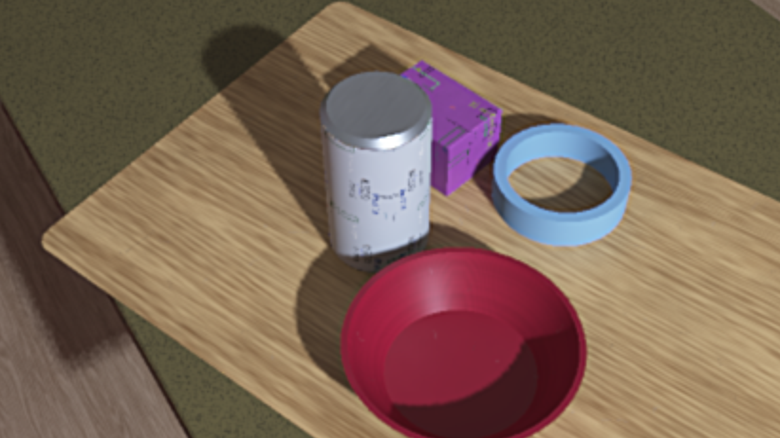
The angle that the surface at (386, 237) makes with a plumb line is 0°.
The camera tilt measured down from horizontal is 49°.
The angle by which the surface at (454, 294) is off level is 55°.
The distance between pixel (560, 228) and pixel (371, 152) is 0.158 m.
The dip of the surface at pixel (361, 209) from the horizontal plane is 90°.
